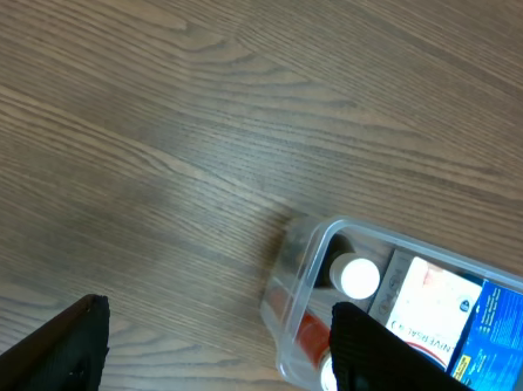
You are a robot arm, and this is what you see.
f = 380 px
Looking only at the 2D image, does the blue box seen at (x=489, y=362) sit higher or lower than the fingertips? lower
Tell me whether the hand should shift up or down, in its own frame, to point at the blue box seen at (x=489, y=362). down
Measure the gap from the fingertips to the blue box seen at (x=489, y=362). roughly 16.5 inches
